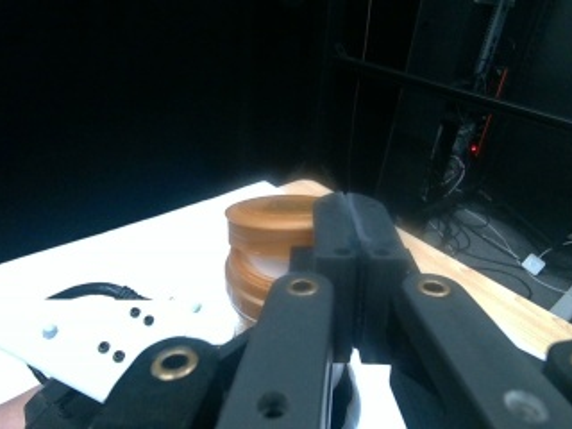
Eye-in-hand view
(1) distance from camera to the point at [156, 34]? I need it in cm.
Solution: 76.4
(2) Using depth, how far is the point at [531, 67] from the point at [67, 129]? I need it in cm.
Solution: 179.9
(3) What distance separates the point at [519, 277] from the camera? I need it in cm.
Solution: 154.1
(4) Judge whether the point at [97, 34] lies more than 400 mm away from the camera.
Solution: yes
